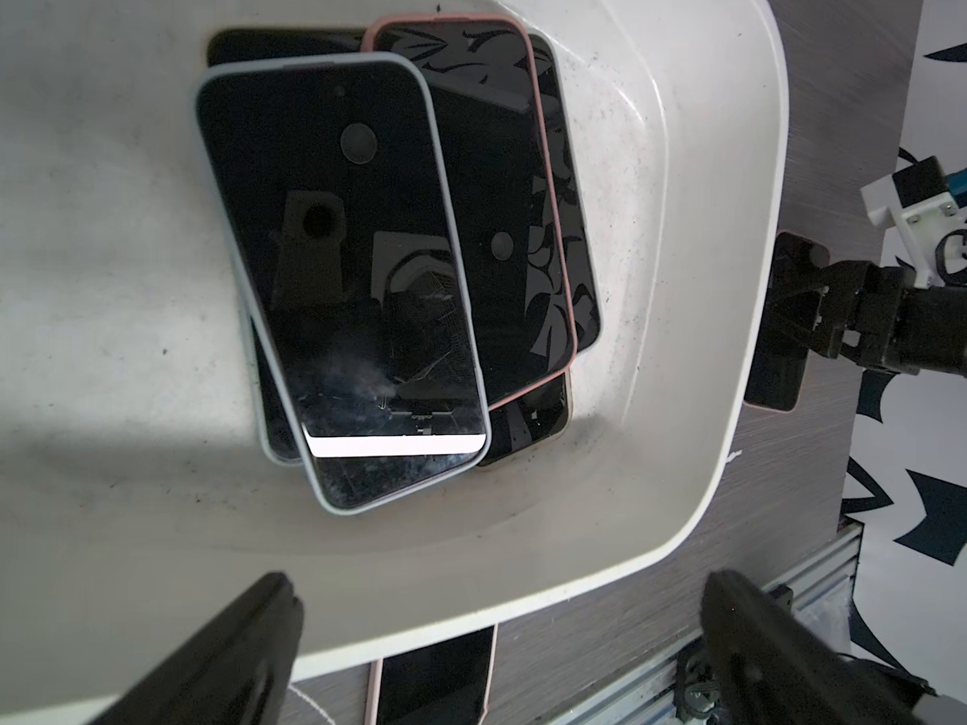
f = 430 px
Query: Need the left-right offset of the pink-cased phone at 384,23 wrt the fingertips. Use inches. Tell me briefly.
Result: Something like 1.5 inches left.
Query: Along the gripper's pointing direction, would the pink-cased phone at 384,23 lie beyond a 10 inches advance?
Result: no
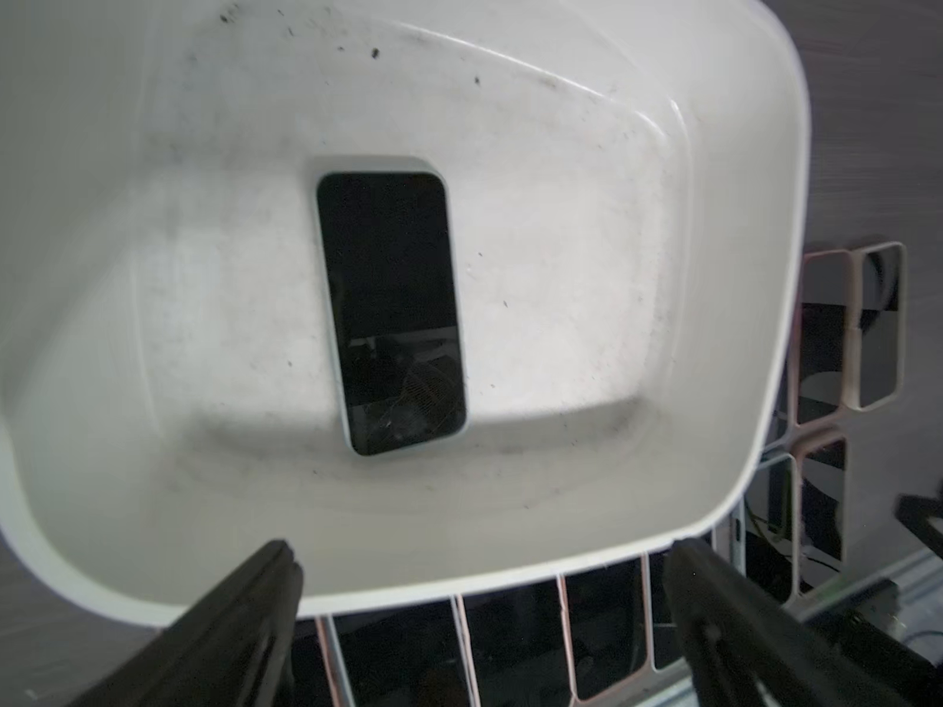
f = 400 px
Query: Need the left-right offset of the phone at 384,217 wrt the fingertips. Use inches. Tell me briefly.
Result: Something like 1.8 inches left.
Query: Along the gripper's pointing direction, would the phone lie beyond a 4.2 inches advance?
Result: yes
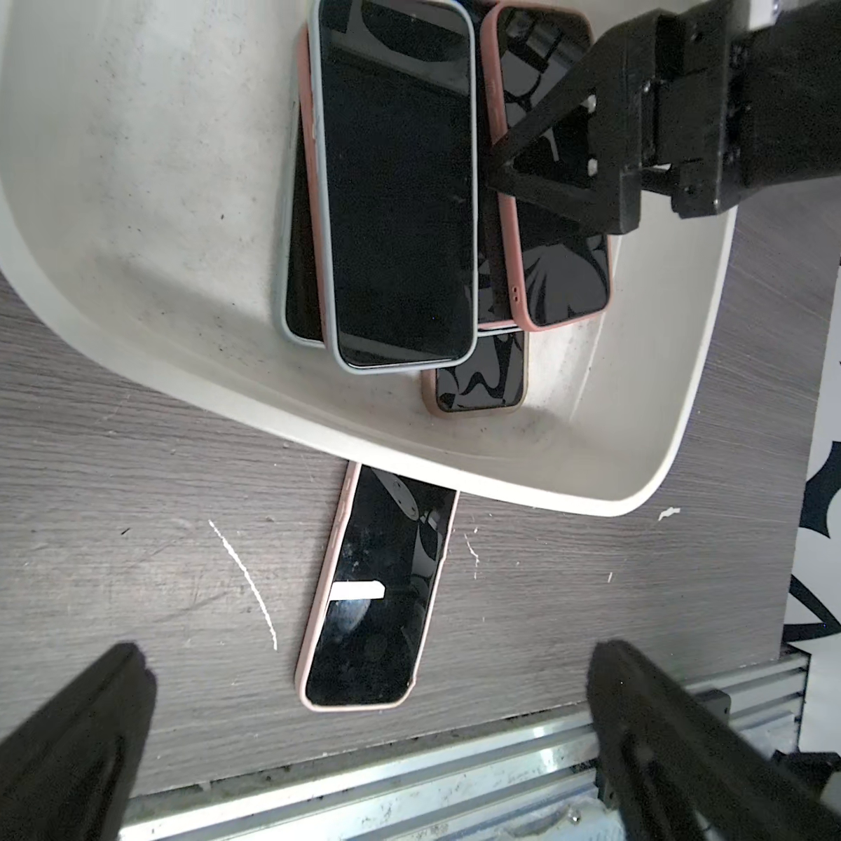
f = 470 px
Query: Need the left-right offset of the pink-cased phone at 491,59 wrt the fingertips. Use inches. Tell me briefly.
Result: Something like 2.5 inches right.
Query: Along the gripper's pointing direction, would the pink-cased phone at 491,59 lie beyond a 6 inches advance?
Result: yes
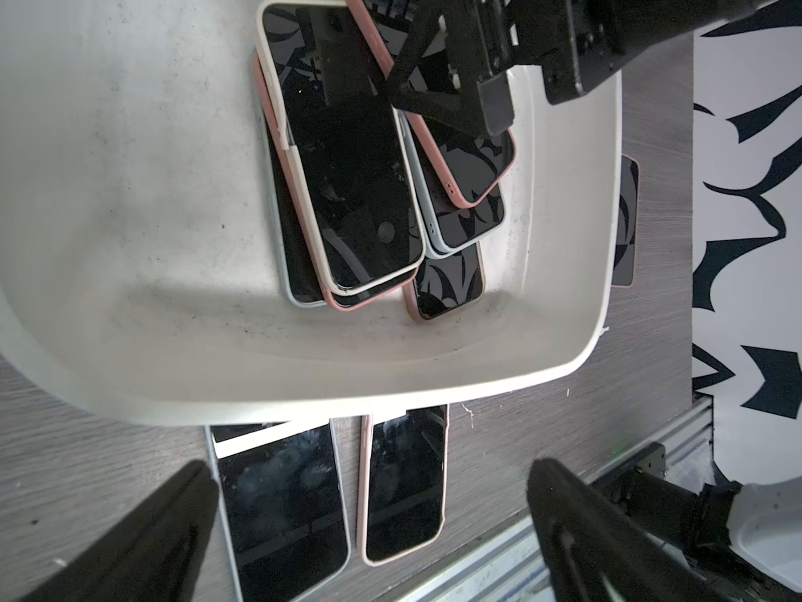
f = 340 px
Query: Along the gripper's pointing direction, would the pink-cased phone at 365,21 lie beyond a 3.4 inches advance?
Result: yes
